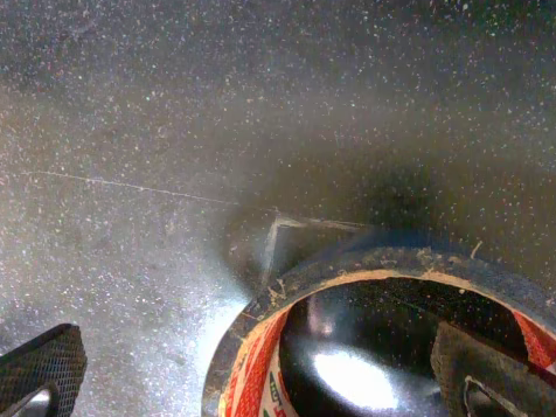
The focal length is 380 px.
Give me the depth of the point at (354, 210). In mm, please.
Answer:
132 mm
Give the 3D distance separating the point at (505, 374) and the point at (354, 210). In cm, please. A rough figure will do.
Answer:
7 cm
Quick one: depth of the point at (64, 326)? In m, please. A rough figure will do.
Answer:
0.09 m
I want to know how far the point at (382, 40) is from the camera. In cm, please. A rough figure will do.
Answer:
13 cm
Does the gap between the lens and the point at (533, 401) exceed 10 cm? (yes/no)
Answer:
No
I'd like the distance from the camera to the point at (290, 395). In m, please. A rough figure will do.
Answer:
0.14 m
